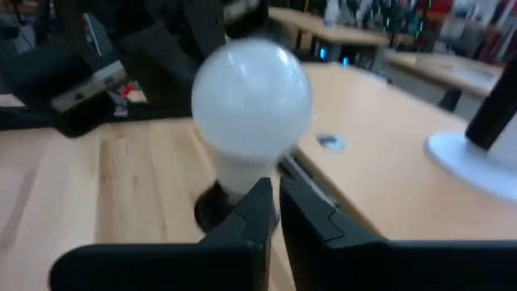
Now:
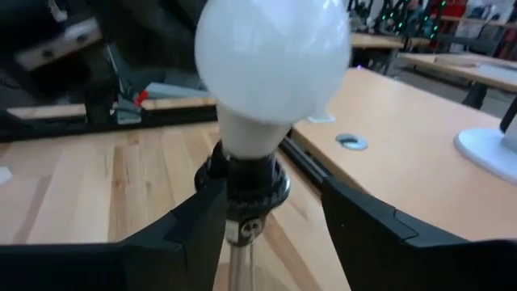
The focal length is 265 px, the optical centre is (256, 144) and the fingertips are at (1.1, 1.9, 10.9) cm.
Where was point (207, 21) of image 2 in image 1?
[201, 84]
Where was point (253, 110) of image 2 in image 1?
[238, 149]
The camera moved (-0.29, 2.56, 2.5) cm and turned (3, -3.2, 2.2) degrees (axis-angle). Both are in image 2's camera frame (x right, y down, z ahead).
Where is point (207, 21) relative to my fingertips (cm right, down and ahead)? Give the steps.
Match in image 1: (201, 84)
Lens distortion: small
Without the rotation = (201, 84) rotated by (-3, 3.2, -2.2) degrees = (215, 101)
Disparity in y = 101 - 21 = 80 px
Pixels from centre = 101 - 144 = -43 px
Depth = (focal length * move down - pixels from centre * move ahead) / disparity = (265 * 2.56 - (-43) * 2.5) / 80 = (678.4 - (-107.5)) / 80 = 785.9 / 80 = 9.8 cm
Right of the camera = (x - centre x) * depth / focal length = (207 - 256) * 9.8 / 265 = -1.8 cm
Down from the camera = (y - centre y) * depth / focal length = (21 - 144) * 9.8 / 265 = -4.5 cm
Offset = (right, down, depth) - fingertips = (-1.8, -4.5, 9.8) - (1.1, 1.9, 10.9) = (-2.9, -6.4, -1.1) cm
Is that point where the fingertips would close? no
